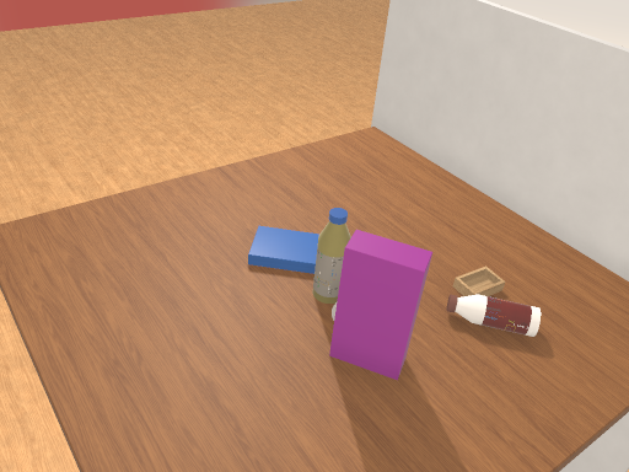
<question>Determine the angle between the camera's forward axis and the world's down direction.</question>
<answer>roughly 54 degrees</answer>
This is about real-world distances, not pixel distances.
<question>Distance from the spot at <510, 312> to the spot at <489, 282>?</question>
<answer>roughly 0.132 m</answer>
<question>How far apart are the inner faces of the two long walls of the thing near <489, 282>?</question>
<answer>roughly 0.040 m</answer>
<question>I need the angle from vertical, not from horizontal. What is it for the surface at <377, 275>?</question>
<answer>roughly 0 degrees</answer>
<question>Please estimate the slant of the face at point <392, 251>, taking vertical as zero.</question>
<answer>roughly 90 degrees</answer>
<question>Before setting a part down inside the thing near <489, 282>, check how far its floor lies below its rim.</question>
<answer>roughly 0.016 m</answer>
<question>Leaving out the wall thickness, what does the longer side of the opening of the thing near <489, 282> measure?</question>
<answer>roughly 0.068 m</answer>
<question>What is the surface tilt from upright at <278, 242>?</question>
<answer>roughly 90 degrees</answer>
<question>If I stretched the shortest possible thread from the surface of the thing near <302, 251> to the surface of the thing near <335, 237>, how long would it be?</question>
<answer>roughly 0.018 m</answer>
